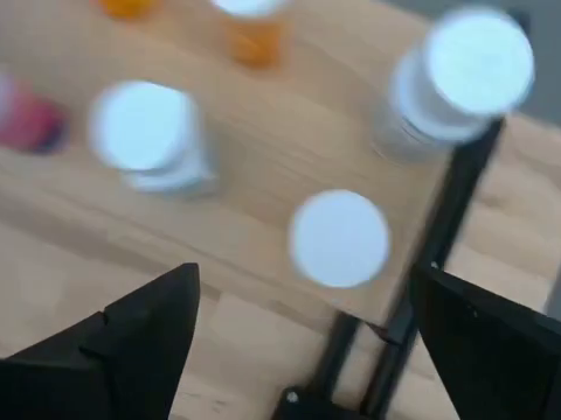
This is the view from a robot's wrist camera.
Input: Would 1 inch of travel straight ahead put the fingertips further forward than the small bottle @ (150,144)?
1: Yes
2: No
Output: 2
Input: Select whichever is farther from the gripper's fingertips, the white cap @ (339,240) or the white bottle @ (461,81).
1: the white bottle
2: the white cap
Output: 1
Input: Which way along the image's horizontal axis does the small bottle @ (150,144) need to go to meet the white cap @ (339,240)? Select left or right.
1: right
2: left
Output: 1
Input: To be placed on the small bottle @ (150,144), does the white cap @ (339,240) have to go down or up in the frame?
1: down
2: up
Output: 2
